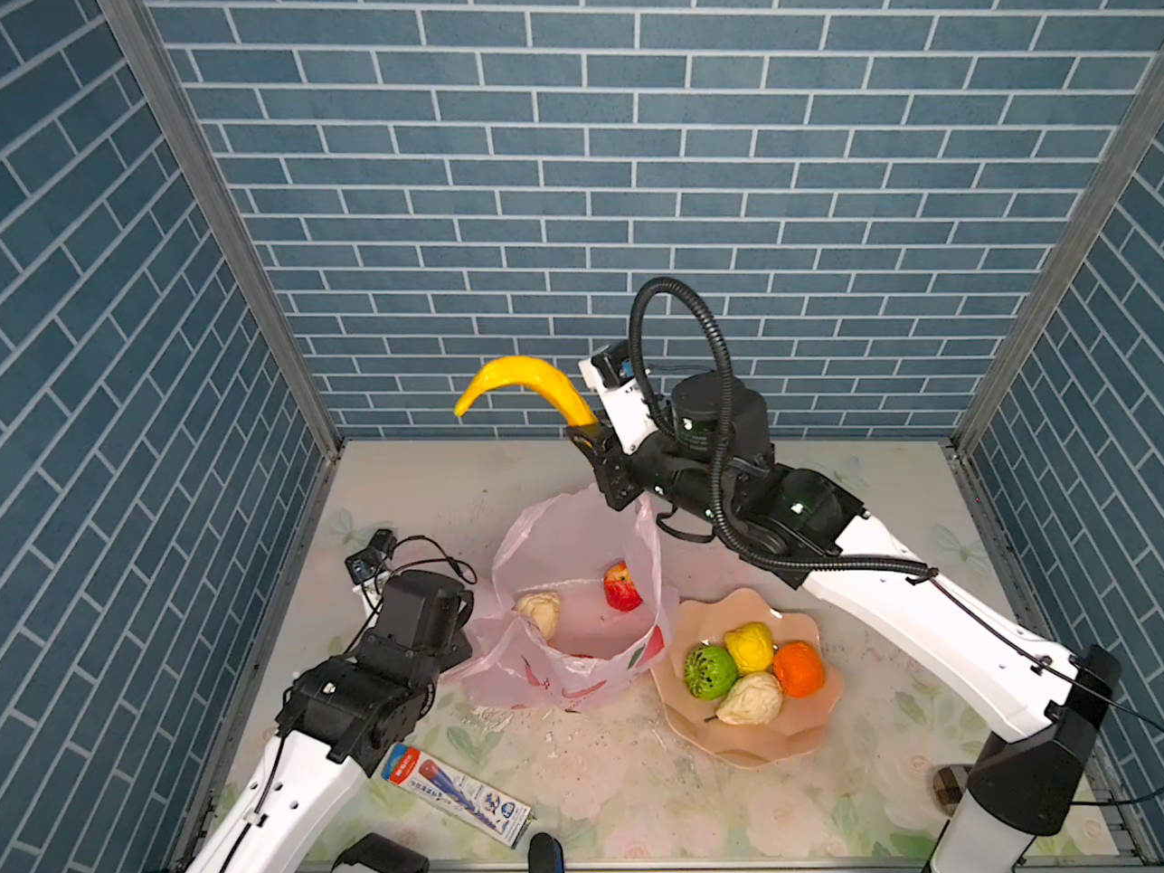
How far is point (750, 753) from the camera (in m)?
0.837
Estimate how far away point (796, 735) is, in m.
0.862
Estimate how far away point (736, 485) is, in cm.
49.2
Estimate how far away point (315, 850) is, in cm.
47.6
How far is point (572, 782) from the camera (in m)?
0.853
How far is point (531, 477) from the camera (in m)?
1.194
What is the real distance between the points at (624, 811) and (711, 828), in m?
0.108
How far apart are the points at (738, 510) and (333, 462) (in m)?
0.970
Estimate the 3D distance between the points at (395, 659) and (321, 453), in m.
0.838
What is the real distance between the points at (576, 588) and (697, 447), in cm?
56.5
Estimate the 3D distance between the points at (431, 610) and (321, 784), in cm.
15.4
